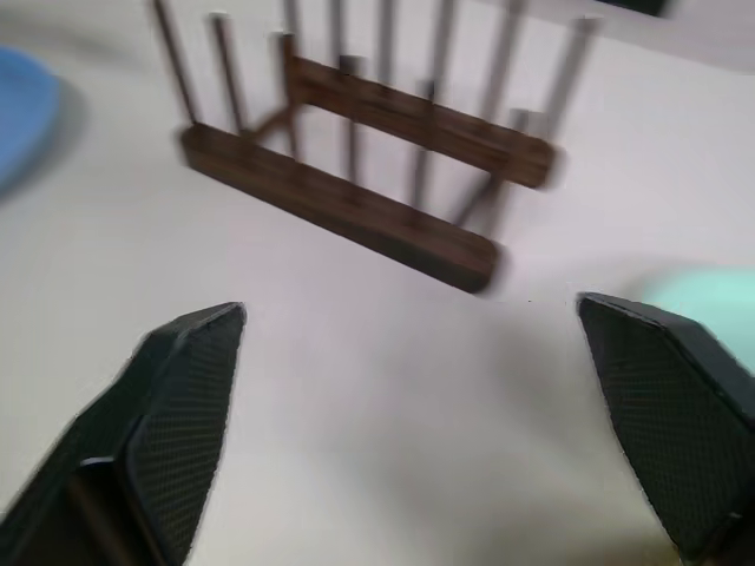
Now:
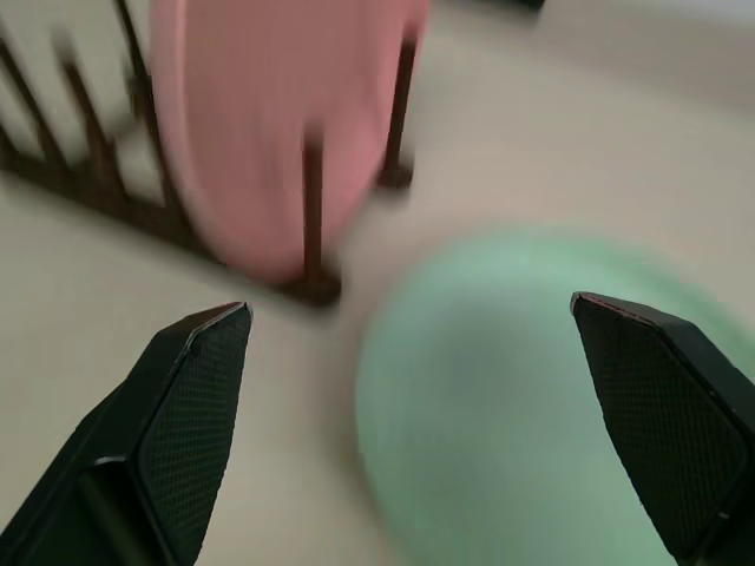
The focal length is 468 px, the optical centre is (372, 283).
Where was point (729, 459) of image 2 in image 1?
on the gripper
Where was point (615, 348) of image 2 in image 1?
on the gripper
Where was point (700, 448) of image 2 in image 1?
on the gripper
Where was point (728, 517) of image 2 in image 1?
on the gripper
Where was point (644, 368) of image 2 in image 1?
on the gripper
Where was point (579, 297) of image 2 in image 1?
on the gripper
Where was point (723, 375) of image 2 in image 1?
on the gripper
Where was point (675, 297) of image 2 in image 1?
out of view
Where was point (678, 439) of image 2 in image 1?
on the gripper
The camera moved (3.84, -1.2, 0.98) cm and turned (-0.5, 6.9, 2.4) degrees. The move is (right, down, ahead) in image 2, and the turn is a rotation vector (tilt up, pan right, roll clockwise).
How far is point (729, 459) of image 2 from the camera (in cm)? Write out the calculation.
Match in image 1: it moves with the camera, so can't triangulate
Depth by eye ≈ 6.0 cm
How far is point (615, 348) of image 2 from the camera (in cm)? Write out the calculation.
Match in image 1: it moves with the camera, so can't triangulate
Depth by eye ≈ 8.6 cm
